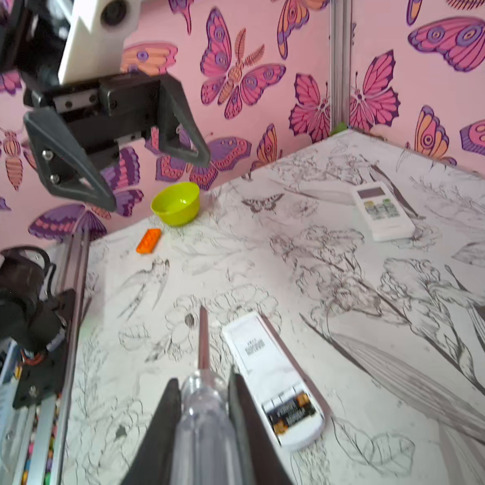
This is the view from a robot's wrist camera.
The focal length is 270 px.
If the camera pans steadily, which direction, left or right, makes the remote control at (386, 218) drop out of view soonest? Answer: left
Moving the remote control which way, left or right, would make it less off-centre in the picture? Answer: left
